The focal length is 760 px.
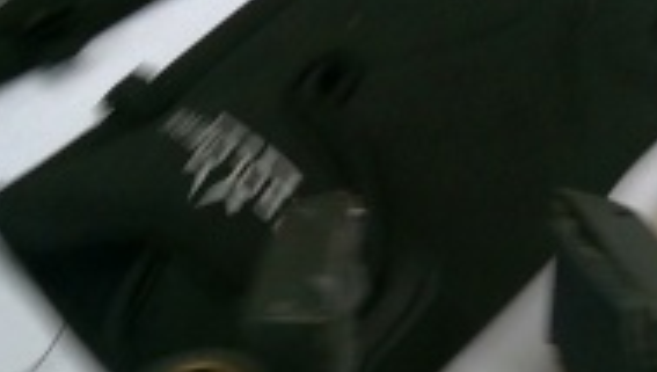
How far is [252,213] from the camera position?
14.7 cm

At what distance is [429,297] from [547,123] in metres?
0.051

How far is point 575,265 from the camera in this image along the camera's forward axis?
0.274 feet

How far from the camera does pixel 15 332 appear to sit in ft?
0.523

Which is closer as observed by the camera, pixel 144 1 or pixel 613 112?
pixel 613 112

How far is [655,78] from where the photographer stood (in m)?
0.170

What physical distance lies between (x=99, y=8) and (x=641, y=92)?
136 mm

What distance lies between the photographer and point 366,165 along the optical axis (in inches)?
6.11

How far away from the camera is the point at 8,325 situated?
6.31 inches

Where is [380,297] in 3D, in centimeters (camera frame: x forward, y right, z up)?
(14.2, 1.0, -2.1)

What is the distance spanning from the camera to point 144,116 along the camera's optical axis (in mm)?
167

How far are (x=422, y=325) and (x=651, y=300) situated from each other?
2.95 inches

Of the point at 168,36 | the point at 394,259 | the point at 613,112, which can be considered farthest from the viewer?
the point at 168,36

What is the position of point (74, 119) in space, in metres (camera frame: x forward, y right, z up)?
(0.189, -0.061, 0.016)

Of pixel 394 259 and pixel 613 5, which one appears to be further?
pixel 613 5

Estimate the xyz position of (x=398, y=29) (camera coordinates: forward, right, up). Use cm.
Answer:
(17.7, 1.7, 3.6)

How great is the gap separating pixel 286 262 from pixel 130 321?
0.225ft

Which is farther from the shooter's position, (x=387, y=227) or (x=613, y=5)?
(x=613, y=5)

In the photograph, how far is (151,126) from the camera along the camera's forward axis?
0.163 meters

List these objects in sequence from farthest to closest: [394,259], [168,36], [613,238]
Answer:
[168,36], [394,259], [613,238]

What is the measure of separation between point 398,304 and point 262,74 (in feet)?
0.202

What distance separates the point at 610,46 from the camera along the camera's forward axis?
0.574 feet

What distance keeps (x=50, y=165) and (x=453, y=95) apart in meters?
0.087
